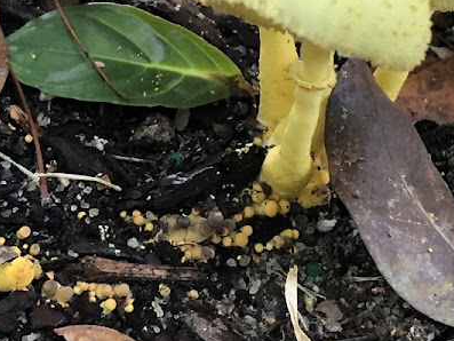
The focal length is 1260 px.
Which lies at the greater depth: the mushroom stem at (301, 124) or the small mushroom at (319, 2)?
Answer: The mushroom stem.
